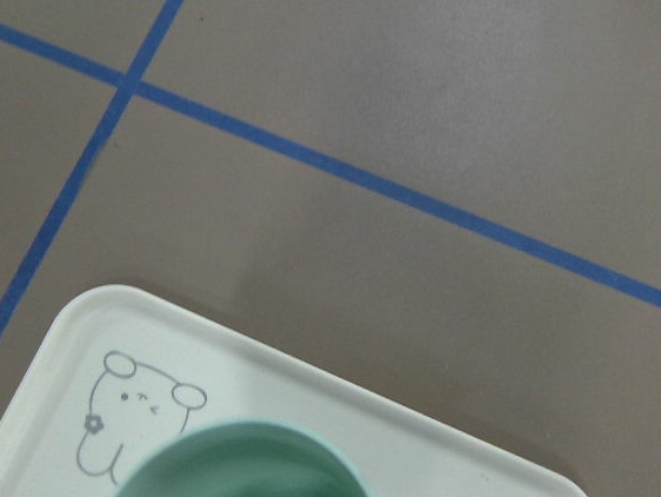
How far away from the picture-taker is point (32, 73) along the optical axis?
330mm

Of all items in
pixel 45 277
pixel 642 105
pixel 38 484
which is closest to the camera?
pixel 38 484

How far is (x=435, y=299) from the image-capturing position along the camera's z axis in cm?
30.9

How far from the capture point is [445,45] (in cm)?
33.8

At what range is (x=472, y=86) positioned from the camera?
13.14 inches

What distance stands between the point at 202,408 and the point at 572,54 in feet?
1.004

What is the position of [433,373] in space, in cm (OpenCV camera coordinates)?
(5.7, 7.0, 30.1)

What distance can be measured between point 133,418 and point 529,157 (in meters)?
0.271

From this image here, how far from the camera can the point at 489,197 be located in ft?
1.053

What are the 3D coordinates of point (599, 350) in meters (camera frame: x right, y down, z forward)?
(0.152, 0.058, 0.306)

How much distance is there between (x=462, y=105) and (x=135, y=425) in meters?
0.263

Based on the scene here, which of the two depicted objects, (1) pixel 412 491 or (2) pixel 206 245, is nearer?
(1) pixel 412 491

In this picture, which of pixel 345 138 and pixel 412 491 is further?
pixel 345 138

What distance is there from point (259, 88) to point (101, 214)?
0.390ft

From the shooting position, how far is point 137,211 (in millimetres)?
315

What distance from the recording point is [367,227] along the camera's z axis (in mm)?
316

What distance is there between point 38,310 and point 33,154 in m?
0.092

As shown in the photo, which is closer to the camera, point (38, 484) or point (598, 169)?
point (38, 484)

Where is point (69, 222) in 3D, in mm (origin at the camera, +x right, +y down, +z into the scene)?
(-150, -15, 314)

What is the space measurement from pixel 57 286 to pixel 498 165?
0.265 m

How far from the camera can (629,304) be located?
311mm

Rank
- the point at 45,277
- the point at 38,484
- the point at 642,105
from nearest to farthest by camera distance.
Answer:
the point at 38,484 < the point at 45,277 < the point at 642,105

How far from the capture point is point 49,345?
0.955 ft
